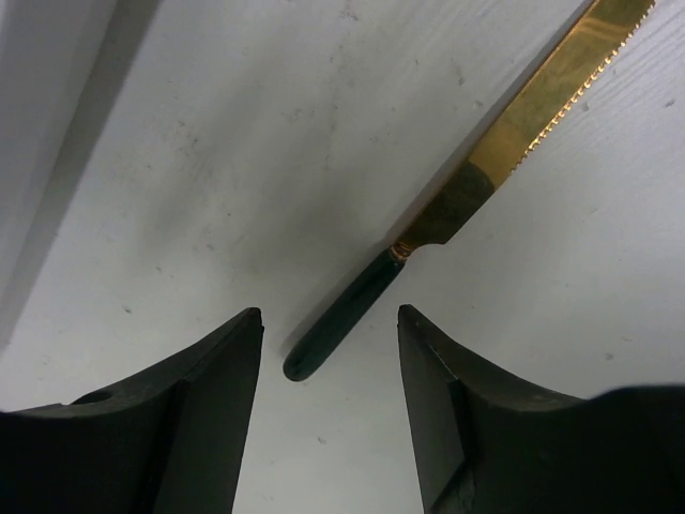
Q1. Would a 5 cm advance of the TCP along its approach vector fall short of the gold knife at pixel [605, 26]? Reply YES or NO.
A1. NO

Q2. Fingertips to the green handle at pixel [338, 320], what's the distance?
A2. 2.1 cm

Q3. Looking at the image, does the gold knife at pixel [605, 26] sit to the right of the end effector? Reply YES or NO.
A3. YES

